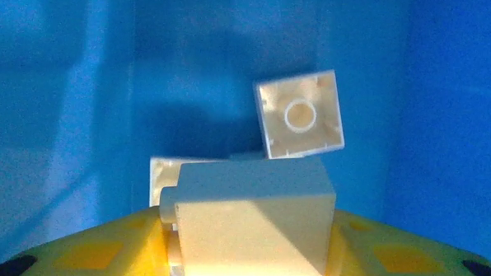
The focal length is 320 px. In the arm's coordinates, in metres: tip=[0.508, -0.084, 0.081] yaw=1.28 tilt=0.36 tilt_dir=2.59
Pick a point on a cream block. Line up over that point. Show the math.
Cream block: at (250, 220)
Spot straight below the gripper: (246, 226)
Error right in the picture ≈ 0.001 m
Error up in the picture ≈ 0.007 m
Picture right, in the arm's axes = (cos(yaw), sin(yaw)) = (cos(1.28), sin(1.28)) = (0.287, 0.958)
Picture up, in the arm's axes = (-sin(yaw), cos(yaw)) = (-0.958, 0.287)
Move = error right * picture right + error up * picture up = 0.001 * (0.287, 0.958) + 0.007 * (-0.958, 0.287) = (-0.006, 0.003) m
Target = tip + move = (0.508, -0.084) + (-0.006, 0.003) = (0.502, -0.081) m
Length of the move = sqrt((-0.006)^2 + 0.003^2) = 0.007 m
Lined up already (within 0.02 m)? 0.007 < 0.02, so yes
